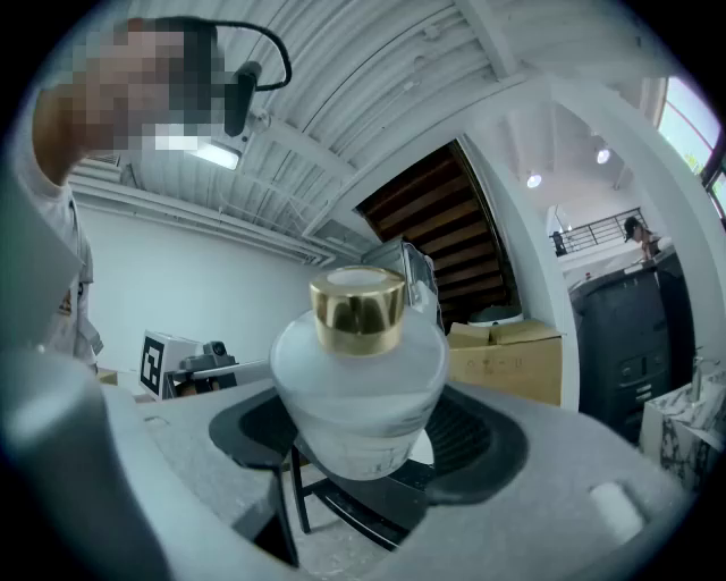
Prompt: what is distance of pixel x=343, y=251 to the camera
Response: 9.1 feet

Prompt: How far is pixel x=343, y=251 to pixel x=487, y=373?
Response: 8.4 feet

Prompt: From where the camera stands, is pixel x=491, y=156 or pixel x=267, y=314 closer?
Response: pixel x=491, y=156

